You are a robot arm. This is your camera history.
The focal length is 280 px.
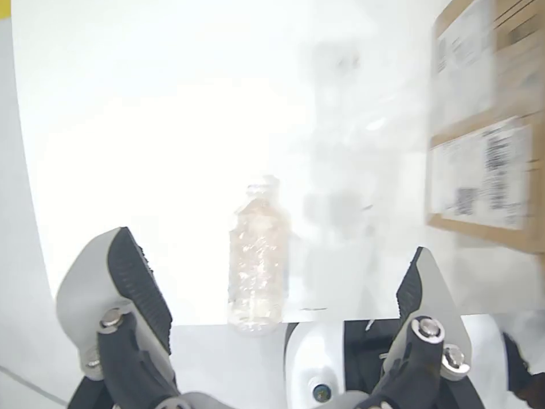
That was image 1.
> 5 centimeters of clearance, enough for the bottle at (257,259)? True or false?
False
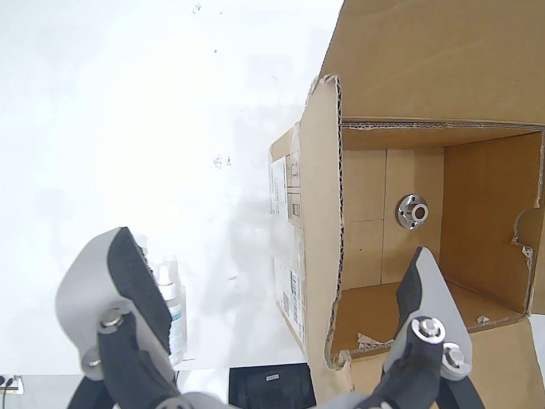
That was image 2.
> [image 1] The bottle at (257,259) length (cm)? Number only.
17.7
